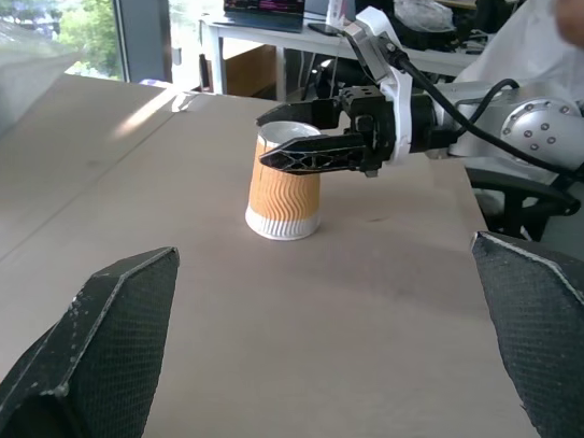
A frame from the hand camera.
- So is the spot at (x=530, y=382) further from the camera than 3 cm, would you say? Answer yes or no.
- Yes
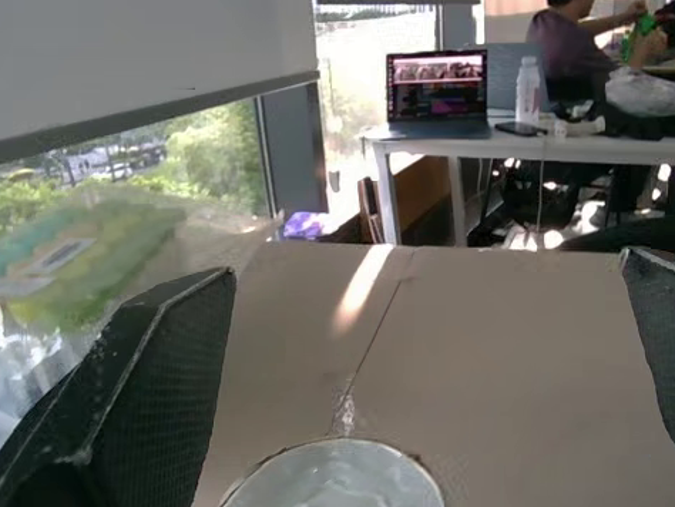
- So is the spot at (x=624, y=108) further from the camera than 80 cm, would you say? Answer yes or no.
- Yes
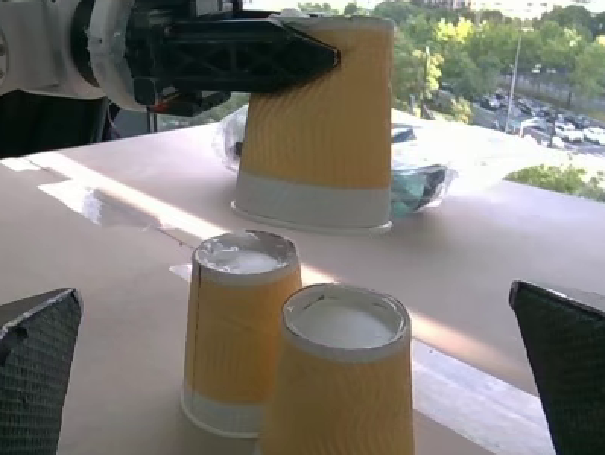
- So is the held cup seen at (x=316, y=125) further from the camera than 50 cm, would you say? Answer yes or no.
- No
